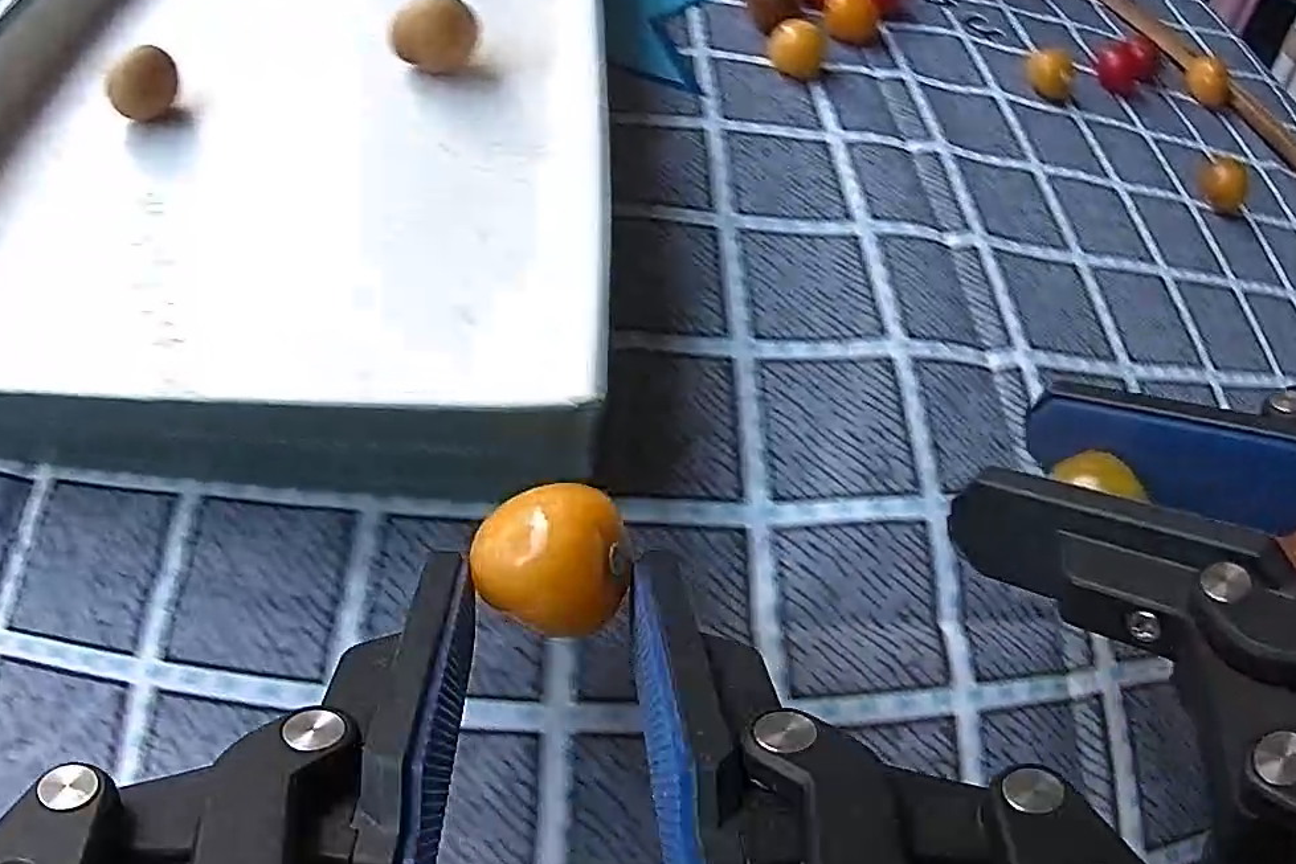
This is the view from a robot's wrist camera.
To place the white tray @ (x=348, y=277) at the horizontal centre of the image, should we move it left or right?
Right.
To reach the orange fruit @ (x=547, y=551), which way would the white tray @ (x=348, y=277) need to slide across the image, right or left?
Right.
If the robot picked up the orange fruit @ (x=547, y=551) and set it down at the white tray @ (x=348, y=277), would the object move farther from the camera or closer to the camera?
Farther.
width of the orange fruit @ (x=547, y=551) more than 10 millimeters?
Yes.
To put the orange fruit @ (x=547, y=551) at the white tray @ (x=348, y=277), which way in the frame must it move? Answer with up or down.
Up.
